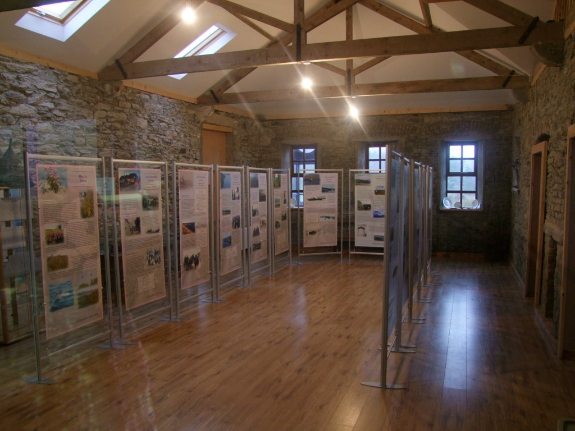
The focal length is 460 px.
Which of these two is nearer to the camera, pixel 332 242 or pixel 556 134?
pixel 556 134

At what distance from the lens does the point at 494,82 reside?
7371 mm

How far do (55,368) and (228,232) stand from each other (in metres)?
2.87

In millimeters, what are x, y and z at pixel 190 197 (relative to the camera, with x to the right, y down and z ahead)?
(-1147, -216, 5406)

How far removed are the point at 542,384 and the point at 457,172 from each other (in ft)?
23.0

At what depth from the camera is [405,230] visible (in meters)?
4.42

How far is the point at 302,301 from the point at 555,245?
3.10 m

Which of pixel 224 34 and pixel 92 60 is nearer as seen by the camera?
pixel 92 60

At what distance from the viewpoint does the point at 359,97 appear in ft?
32.4

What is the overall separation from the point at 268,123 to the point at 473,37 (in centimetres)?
645

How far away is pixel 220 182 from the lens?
614 centimetres

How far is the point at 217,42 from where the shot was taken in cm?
739

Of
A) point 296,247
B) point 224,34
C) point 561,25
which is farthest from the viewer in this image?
point 296,247

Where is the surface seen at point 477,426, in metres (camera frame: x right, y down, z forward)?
(1.25, 1.39, 3.01)

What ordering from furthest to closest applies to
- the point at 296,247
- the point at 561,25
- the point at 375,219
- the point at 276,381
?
the point at 296,247
the point at 375,219
the point at 561,25
the point at 276,381

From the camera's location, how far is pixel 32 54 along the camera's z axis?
543 cm

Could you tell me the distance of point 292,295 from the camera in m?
6.52

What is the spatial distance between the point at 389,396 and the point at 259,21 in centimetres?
541

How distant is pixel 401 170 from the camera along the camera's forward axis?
399cm

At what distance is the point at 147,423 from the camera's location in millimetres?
3053

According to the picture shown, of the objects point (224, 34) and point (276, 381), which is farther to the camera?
point (224, 34)

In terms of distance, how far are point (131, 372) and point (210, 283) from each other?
297 centimetres

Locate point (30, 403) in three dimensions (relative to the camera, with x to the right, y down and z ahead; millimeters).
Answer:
(-1897, 1387, 3371)
